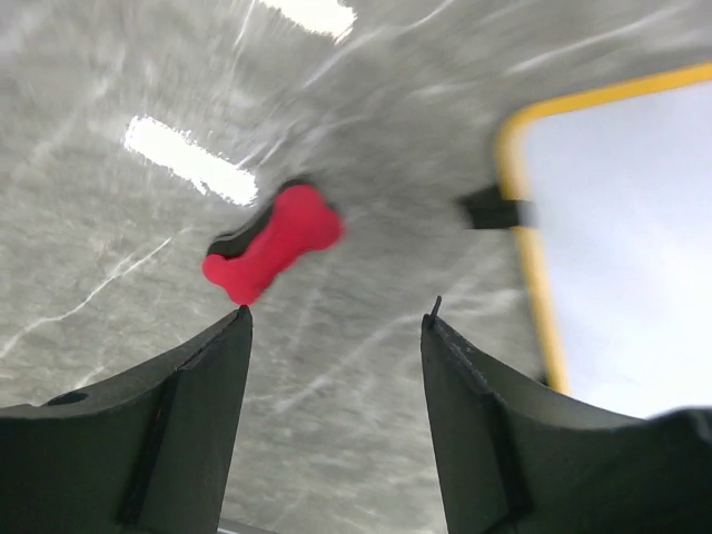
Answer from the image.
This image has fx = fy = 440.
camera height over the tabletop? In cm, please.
22.4
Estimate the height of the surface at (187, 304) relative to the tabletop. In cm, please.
0.0
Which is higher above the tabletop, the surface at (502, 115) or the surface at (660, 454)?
surface at (660, 454)
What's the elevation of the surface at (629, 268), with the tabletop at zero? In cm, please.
5.2
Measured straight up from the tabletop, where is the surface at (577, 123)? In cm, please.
4.3
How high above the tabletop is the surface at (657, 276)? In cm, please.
5.5
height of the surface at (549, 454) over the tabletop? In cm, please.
18.8
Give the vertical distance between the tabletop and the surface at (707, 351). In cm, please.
5.8
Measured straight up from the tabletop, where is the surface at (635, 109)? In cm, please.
5.6
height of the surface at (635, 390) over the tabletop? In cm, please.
4.6
